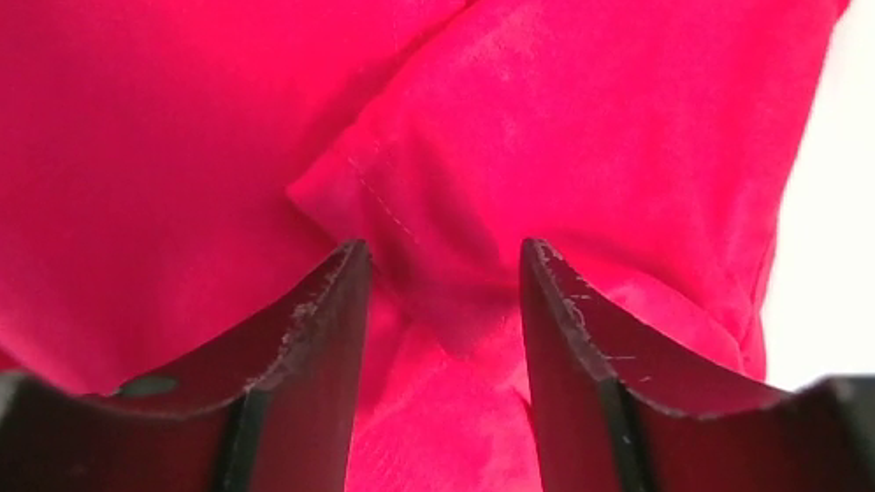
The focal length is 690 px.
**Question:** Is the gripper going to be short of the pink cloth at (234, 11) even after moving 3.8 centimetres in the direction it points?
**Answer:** Nope.

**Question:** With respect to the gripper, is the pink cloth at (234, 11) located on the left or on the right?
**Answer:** Left.

